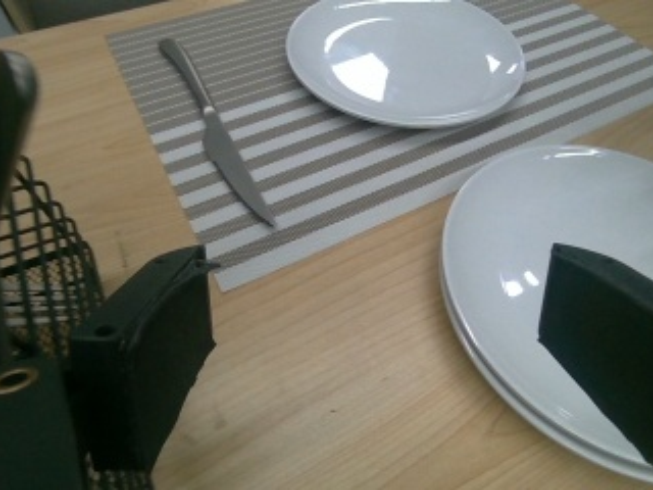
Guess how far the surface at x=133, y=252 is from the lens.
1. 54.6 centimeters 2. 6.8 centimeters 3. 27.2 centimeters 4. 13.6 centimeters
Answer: 3.
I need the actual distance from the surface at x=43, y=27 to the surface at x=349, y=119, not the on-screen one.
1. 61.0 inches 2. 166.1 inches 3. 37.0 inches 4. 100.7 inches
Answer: 1.
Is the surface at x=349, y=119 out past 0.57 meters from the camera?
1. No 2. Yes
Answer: 1.
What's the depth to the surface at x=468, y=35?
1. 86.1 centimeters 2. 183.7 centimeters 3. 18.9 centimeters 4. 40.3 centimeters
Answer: 4.
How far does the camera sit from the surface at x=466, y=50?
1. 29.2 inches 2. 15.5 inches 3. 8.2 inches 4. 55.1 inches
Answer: 2.
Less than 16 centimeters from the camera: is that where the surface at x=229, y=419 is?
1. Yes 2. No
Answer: 2.
